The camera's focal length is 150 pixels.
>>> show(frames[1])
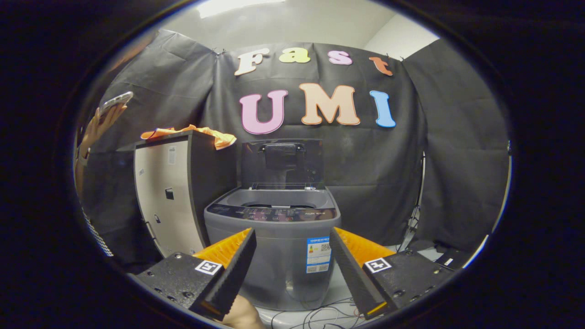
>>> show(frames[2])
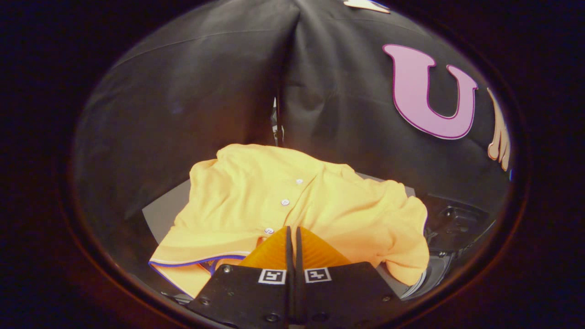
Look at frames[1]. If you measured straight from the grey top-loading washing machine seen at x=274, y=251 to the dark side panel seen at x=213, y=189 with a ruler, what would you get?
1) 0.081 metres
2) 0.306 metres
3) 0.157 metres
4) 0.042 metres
2) 0.306 metres
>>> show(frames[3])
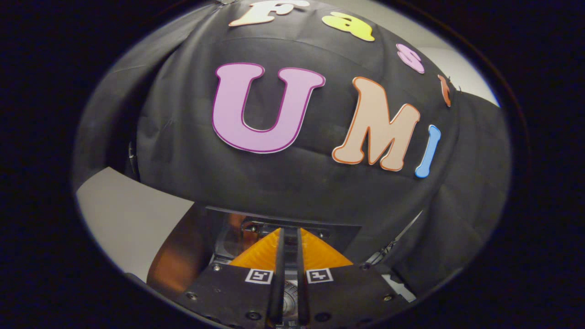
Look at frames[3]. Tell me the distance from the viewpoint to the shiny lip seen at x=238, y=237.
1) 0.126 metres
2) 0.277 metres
2) 0.277 metres
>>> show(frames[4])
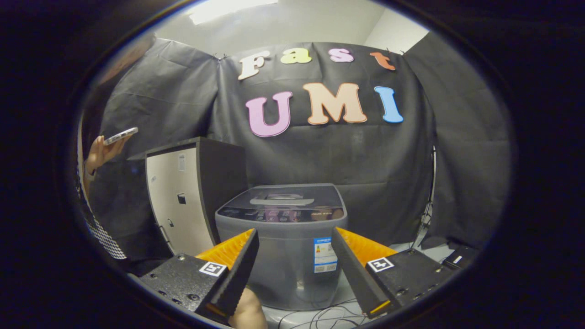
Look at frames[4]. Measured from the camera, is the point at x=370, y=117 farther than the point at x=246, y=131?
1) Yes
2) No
2) No
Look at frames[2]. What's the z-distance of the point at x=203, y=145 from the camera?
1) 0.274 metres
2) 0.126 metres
1) 0.274 metres
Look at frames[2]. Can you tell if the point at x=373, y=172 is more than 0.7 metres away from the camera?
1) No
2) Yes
1) No
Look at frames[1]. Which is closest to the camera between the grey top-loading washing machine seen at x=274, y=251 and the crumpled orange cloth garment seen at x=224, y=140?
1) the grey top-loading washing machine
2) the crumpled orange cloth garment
1) the grey top-loading washing machine
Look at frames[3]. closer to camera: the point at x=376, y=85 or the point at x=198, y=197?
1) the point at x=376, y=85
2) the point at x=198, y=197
1) the point at x=376, y=85
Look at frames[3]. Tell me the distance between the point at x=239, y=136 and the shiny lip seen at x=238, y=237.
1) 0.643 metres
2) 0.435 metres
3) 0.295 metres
3) 0.295 metres
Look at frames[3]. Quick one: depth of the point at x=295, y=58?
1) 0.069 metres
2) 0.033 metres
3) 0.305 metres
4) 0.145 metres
3) 0.305 metres
